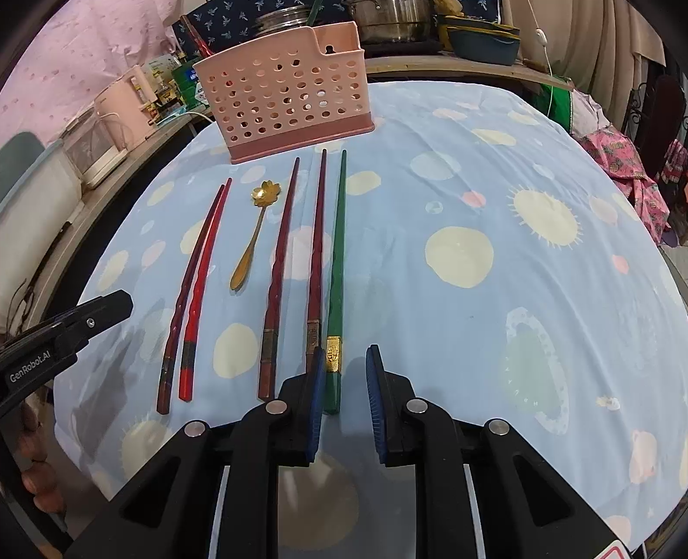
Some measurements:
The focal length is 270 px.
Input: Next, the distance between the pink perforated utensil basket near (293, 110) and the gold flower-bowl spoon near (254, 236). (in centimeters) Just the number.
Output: 16.9
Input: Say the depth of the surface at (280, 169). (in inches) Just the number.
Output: 10.4
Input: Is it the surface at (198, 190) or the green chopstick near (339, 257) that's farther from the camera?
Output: surface at (198, 190)
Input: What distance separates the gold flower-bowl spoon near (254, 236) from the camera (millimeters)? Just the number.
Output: 207
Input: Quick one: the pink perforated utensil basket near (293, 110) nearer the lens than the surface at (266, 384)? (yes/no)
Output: no
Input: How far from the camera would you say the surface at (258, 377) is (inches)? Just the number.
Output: 5.4
